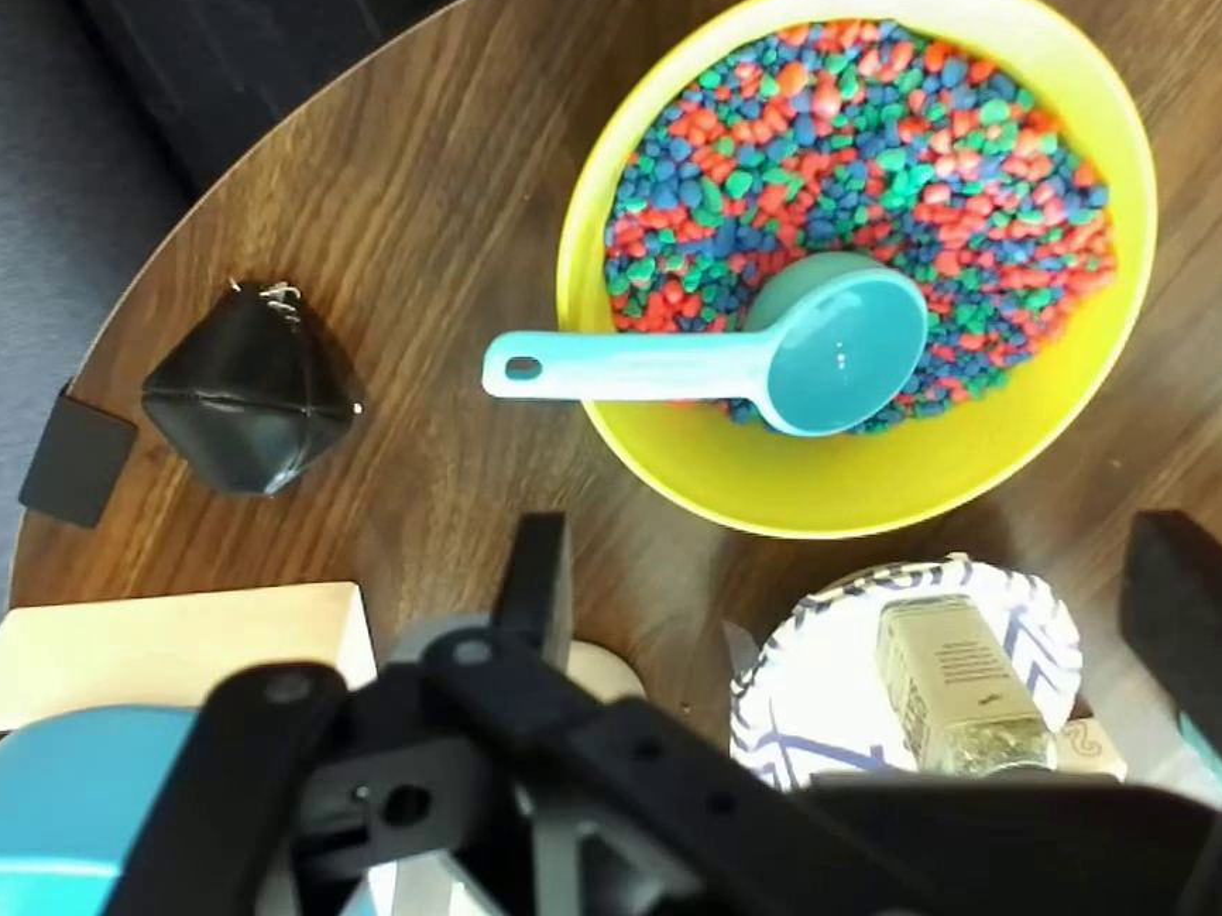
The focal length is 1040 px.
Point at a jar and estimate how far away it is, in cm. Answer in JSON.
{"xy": [947, 678], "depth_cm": 40.1}
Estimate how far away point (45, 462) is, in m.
0.372
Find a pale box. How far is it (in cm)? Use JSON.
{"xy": [172, 641], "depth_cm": 38.1}
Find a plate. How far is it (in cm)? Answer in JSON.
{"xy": [807, 713], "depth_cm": 46.5}
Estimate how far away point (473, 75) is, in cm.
32.2
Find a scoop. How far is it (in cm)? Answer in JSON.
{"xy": [840, 346], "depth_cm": 33.1}
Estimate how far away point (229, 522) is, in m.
0.393
